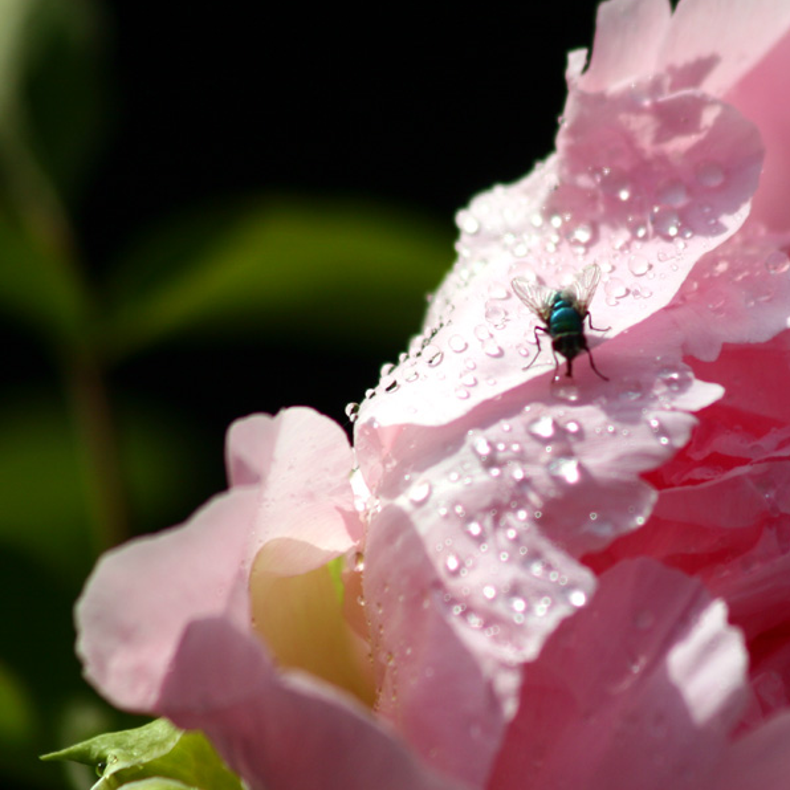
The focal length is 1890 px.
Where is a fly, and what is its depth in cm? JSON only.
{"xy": [562, 316], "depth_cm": 16.9}
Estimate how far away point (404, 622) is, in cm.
16.2
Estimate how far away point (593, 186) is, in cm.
18.7
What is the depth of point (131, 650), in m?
0.15
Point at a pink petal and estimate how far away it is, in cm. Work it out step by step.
Position in the image: (557, 436)
Endpoints: (398, 723), (705, 97)
Span in the image = sqrt((705 - 398)^2 + (723 - 97)^2) = 697 px
Actual span: about 6.2 cm
Depth = focal length * actual span / span in the image = 1890 * 6.2 / 697 = 16.8 cm
